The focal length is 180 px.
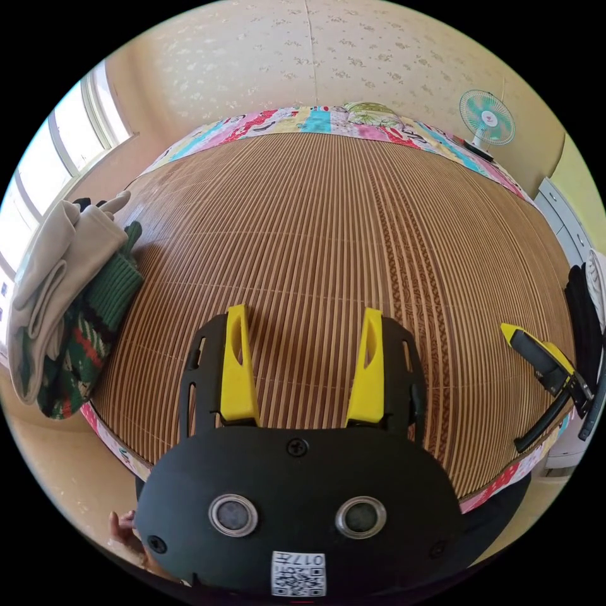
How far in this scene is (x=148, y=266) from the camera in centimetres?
24.4

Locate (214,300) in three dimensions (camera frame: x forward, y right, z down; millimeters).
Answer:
(207, -115, -12)

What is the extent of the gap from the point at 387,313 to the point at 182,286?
27.5 centimetres

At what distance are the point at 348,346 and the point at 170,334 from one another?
21.9cm

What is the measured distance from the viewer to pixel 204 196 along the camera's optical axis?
0.315 meters

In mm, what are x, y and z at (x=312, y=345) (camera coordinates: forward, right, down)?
(181, 7, 37)

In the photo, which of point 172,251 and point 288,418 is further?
point 172,251

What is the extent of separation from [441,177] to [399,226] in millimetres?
359

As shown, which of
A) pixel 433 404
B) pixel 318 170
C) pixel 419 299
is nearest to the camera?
pixel 433 404

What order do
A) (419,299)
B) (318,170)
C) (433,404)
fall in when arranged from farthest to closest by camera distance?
(318,170), (419,299), (433,404)

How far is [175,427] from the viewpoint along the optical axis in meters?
0.144

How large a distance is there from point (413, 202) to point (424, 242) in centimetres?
11.9

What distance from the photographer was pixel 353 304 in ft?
0.649

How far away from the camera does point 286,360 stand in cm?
17.6

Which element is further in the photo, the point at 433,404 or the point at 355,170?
the point at 355,170

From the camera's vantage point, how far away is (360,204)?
0.274 metres

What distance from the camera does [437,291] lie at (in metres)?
0.199

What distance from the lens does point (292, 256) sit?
0.750ft

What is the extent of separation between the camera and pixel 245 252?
23.6 cm

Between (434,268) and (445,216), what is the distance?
16.4cm

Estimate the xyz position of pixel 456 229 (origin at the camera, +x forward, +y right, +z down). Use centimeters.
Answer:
(24.7, 28.9, -15.3)

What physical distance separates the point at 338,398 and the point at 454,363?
0.145 m

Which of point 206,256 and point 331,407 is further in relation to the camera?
point 206,256
